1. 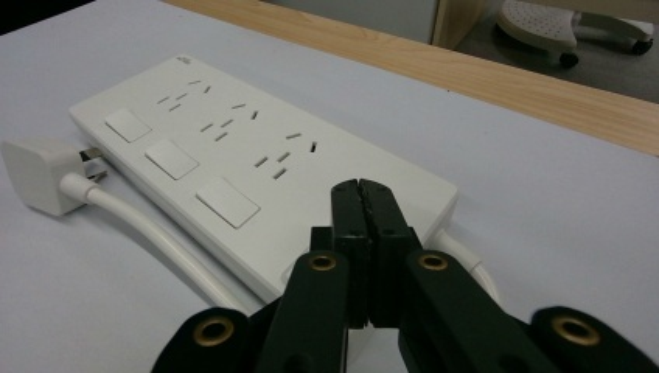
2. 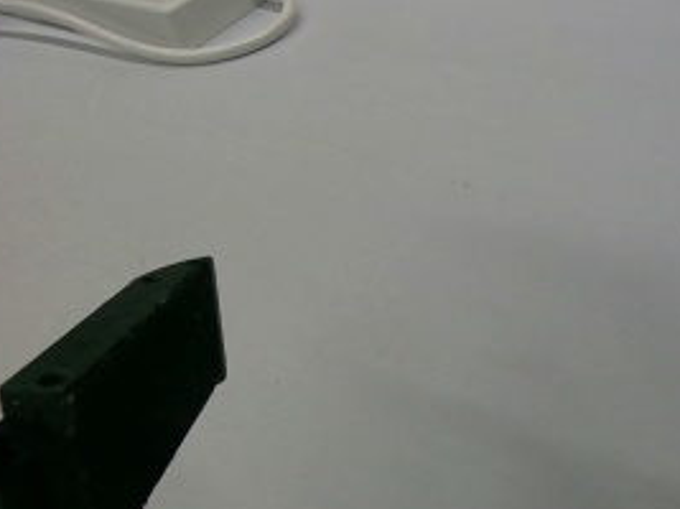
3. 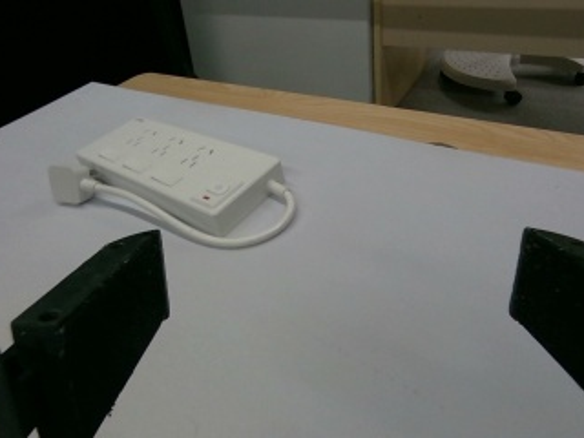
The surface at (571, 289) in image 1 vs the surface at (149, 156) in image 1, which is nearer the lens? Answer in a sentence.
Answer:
Depth-wise, of the surface at (571, 289) in image 1 and the surface at (149, 156) in image 1, the nearer is the surface at (571, 289) in image 1.
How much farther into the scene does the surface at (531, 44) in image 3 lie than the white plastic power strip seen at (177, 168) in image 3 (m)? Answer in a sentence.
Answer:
From the camera, the surface at (531, 44) in image 3 is more distant than the white plastic power strip seen at (177, 168) in image 3 by 0.838 m.
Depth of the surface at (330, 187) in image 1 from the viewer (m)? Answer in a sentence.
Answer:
As far as I can tell, the surface at (330, 187) in image 1 is 0.151 m from the camera.
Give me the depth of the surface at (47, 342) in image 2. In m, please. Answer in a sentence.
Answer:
The range from the camera to the surface at (47, 342) in image 2 is 0.186 m.
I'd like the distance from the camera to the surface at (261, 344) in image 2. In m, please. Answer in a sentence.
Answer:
The camera sees the surface at (261, 344) in image 2 at a depth of 0.170 m.
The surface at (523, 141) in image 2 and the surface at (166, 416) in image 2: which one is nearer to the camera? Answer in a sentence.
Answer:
The surface at (523, 141) in image 2 and the surface at (166, 416) in image 2 differ in depth, and the closer of them is the surface at (166, 416) in image 2.
